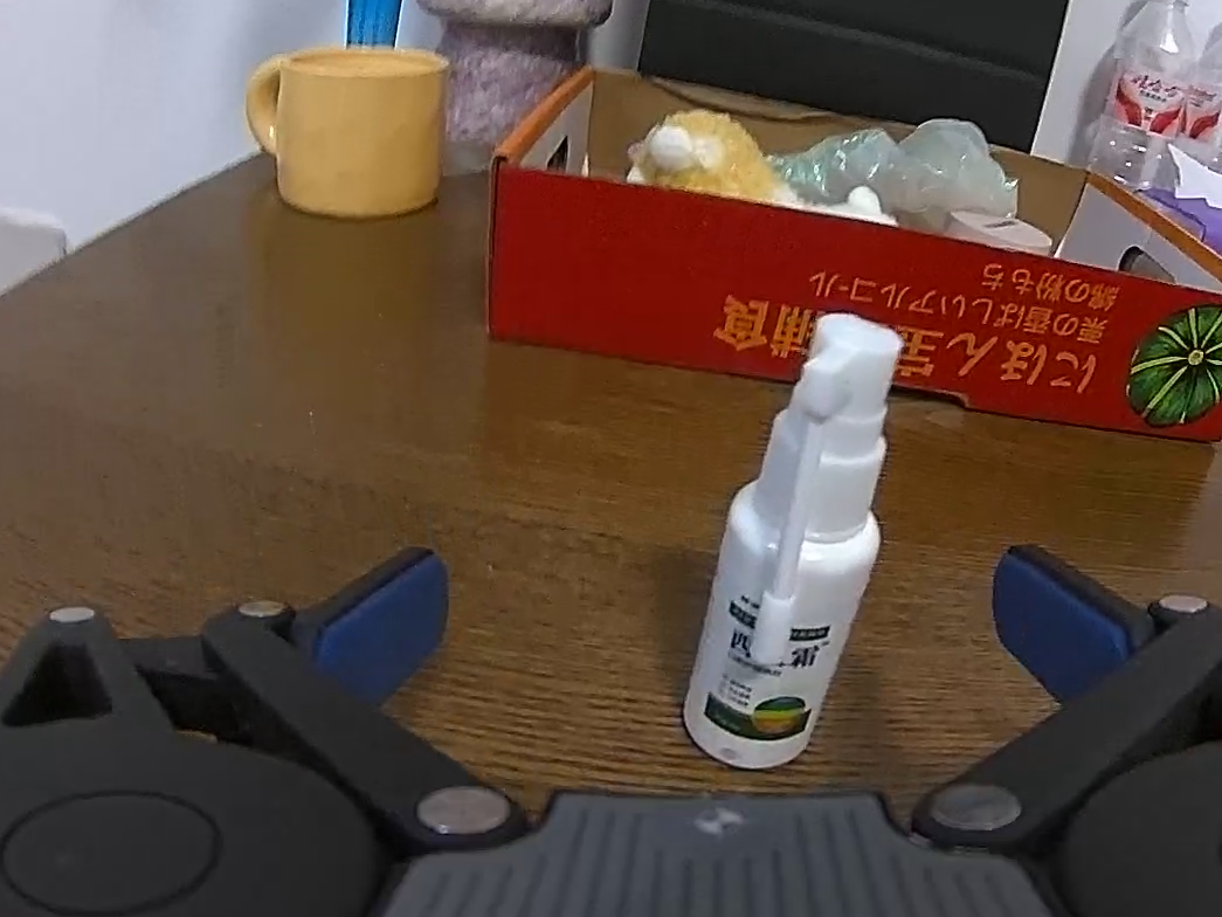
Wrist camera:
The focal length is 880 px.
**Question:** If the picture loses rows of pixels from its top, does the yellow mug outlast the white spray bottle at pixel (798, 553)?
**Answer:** No.

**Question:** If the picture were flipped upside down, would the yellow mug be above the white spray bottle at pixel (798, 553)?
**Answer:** No.

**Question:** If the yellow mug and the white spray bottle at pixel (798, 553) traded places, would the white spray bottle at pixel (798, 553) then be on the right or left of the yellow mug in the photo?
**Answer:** Left.

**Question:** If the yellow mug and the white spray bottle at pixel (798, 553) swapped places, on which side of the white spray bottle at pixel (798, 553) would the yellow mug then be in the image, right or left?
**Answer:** Right.

